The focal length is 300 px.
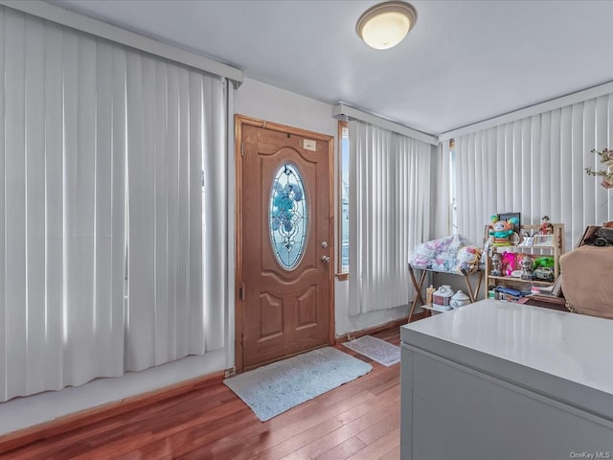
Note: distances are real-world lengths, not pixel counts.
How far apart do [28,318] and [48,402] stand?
0.51 m

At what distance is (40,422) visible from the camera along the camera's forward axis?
1705mm

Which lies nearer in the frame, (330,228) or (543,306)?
(543,306)

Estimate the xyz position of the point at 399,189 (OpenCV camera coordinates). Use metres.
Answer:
(1.08, -0.47, 3.50)

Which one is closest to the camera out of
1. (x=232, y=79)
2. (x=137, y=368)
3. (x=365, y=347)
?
(x=137, y=368)

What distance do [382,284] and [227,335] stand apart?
178 cm

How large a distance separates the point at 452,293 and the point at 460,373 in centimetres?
302

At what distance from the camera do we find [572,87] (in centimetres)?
260

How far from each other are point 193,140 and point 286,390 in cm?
191

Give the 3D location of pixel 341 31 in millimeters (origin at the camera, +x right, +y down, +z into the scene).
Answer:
(216, -1225, 1863)

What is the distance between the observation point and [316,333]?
2893 millimetres

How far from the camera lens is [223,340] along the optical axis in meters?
2.30

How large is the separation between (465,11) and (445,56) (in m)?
0.44

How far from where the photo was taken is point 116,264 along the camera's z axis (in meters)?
1.88

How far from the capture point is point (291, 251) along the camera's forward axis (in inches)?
108

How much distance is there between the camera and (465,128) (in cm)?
352

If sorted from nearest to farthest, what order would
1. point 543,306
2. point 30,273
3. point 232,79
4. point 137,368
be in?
point 543,306
point 30,273
point 137,368
point 232,79

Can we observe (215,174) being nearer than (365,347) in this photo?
Yes

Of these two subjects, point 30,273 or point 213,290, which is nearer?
point 30,273

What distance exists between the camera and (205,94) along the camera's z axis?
7.27 ft

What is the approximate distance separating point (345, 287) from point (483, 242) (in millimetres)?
1704

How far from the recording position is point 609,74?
2391 mm

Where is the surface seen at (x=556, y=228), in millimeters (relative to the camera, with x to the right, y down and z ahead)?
(2218, -13, 2676)
